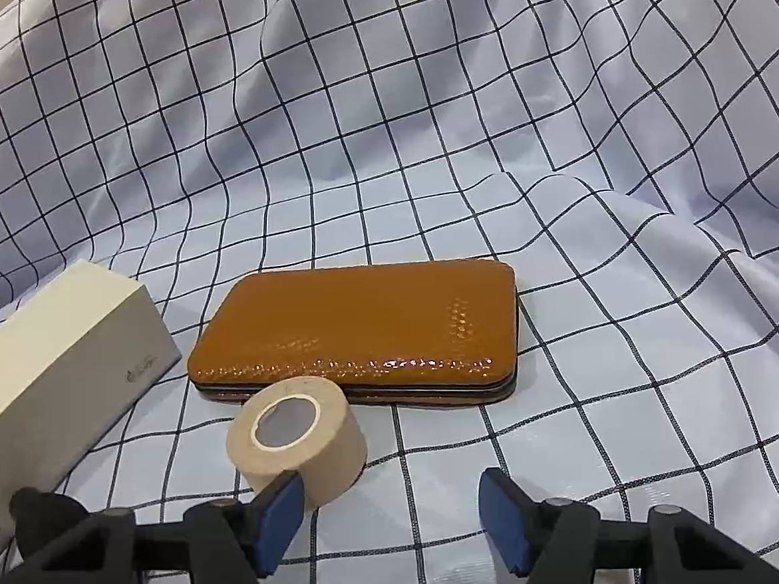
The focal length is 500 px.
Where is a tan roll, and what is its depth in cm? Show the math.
Position in the image: (301, 424)
Edge pixels: (240, 473), (353, 417)
Size in the image = √((353 - 240)² + (473 - 417)²) = 126 px
True size ≈ 4.5 cm
Depth = focal length · true size / size in the image = 500 · 4.5 / 126 = 17.9 cm
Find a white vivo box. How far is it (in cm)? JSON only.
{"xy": [49, 379], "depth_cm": 19.4}
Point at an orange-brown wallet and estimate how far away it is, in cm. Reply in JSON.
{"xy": [418, 334], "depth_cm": 21.0}
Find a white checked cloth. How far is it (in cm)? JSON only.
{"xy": [670, 121], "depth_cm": 23.2}
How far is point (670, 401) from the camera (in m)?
0.176
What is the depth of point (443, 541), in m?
0.150
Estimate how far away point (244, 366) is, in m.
0.217
